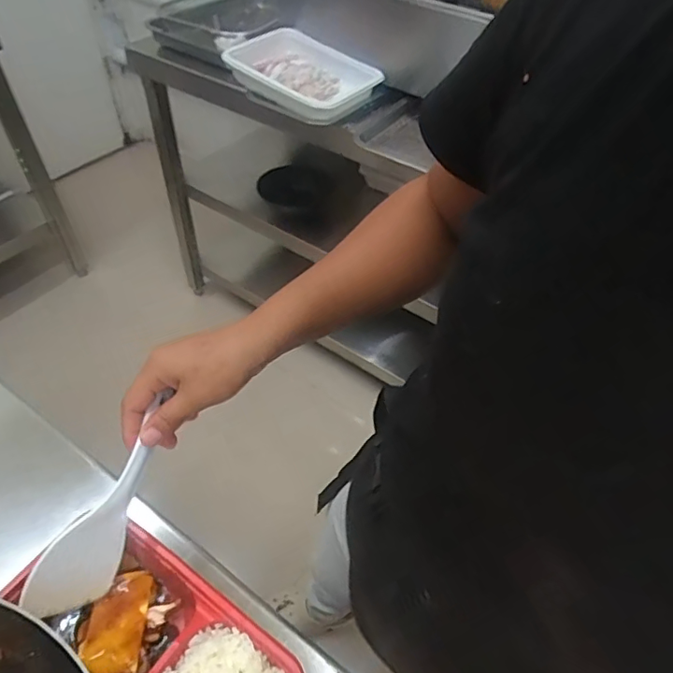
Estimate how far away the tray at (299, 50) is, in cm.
98.4
